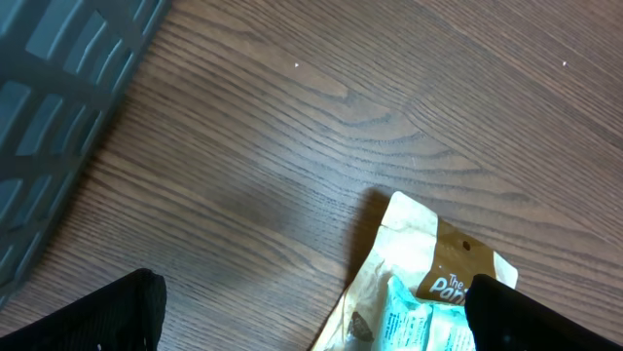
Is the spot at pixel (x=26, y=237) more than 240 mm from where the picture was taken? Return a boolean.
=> false
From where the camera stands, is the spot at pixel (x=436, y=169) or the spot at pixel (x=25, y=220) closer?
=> the spot at pixel (x=25, y=220)
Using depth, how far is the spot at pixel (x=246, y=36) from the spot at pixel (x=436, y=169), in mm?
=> 181 mm
